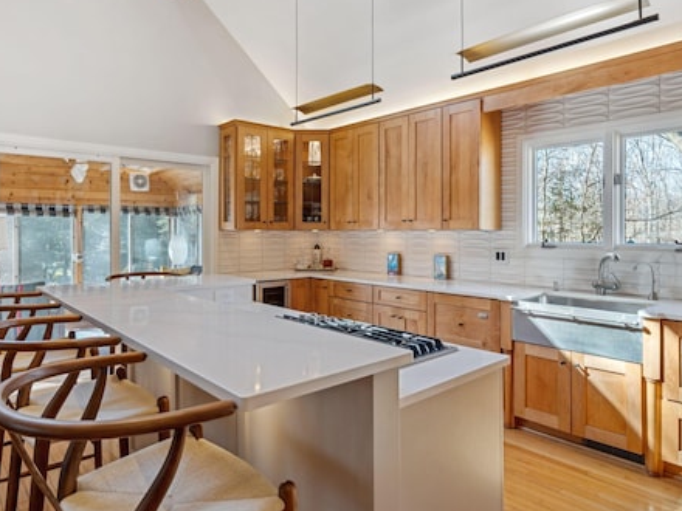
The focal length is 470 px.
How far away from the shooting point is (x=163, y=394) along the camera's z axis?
2.19m

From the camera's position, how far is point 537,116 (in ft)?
12.3

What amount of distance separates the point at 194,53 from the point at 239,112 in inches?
28.0

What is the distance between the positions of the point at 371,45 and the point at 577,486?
363 cm

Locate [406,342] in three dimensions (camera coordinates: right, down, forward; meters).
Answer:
(0.22, 0.30, 1.64)

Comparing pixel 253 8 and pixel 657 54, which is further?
pixel 253 8

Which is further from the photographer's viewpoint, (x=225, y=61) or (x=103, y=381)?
(x=225, y=61)

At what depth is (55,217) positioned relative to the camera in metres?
3.84

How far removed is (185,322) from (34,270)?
2903mm

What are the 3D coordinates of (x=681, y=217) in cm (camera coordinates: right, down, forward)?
(221, -25, 312)

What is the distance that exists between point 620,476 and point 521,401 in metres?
0.69

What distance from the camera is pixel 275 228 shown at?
485cm

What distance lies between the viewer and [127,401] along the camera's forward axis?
1745mm

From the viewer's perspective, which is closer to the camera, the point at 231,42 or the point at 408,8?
the point at 408,8

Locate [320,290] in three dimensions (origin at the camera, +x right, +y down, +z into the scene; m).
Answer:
(-0.22, 0.34, 4.75)

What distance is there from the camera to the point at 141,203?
434cm

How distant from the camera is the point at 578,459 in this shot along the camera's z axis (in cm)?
288

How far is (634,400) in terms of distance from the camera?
2.73 meters

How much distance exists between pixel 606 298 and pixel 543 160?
119 cm

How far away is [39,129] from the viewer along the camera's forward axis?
364 centimetres

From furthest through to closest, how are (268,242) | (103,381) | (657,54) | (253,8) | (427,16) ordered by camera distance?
(268,242)
(253,8)
(427,16)
(657,54)
(103,381)

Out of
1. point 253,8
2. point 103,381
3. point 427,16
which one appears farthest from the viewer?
point 253,8

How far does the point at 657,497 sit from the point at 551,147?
7.98 feet
